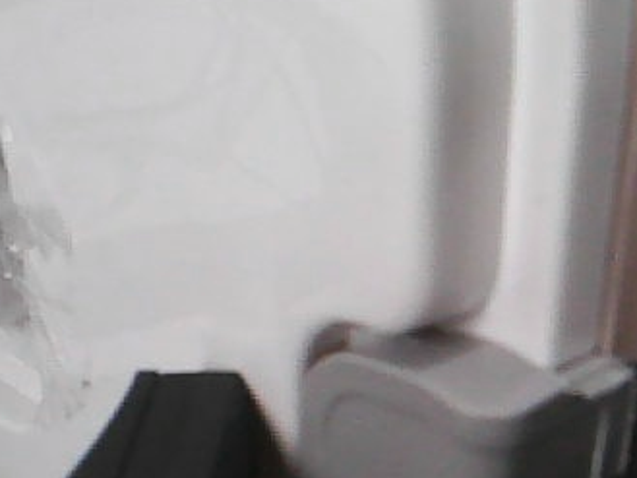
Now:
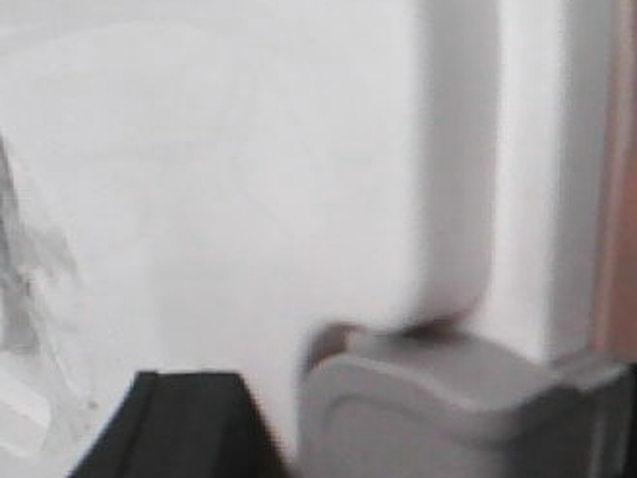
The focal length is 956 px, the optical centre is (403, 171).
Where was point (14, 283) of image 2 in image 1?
[6, 260]
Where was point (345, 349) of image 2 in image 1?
[347, 346]
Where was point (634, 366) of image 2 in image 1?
out of view
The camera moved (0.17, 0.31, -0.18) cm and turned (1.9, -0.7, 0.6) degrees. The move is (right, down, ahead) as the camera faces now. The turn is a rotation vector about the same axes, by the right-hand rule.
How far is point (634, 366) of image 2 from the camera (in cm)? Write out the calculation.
In image 1: out of view, so can't triangulate
Estimated depth ≈ 9.2 cm
